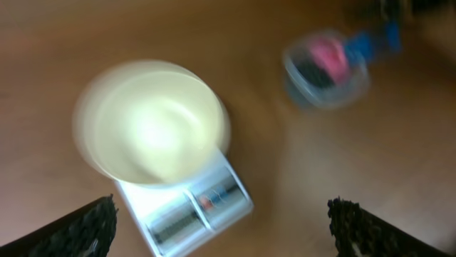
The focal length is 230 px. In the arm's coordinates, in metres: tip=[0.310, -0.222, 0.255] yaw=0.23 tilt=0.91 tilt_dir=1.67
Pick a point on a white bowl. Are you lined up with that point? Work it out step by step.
White bowl: pixel (152, 123)
Spot straight below the gripper: (196, 229)
Error right in the image ≈ -0.076 m
Error up in the image ≈ 0.142 m
Image right, in the arm's axes = (cos(yaw), sin(yaw)) = (cos(0.23), sin(0.23)) = (0.974, 0.228)
Image up, in the arm's axes = (-sin(yaw), cos(yaw)) = (-0.228, 0.974)
Move = error right · image right + error up · image up = -0.076 · (0.974, 0.228) + 0.142 · (-0.228, 0.974) = (-0.106, 0.121) m
Goal = tip + move = (0.310, -0.222) + (-0.106, 0.121) = (0.204, -0.101) m
Distance to move = √((-0.106)² + 0.121²) = 0.161 m
Lined up (within 0.02 m)? 0.161 ≥ 0.02, so no
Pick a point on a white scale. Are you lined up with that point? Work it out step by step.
White scale: pixel (181, 214)
Spot straight below the gripper: (196, 229)
Error right in the image ≈ -0.023 m
Error up in the image ≈ 0.019 m
Image right, in the arm's axes = (cos(yaw), sin(yaw)) = (cos(0.23), sin(0.23)) = (0.974, 0.228)
Image up, in the arm's axes = (-sin(yaw), cos(yaw)) = (-0.228, 0.974)
Move = error right · image right + error up · image up = -0.023 · (0.974, 0.228) + 0.019 · (-0.228, 0.974) = (-0.027, 0.013) m
Goal = tip + move = (0.310, -0.222) + (-0.027, 0.013) = (0.283, -0.209) m
Distance to move = √((-0.027)² + 0.013²) = 0.030 m
Lined up (within 0.02 m)? 0.030 ≥ 0.02, so no
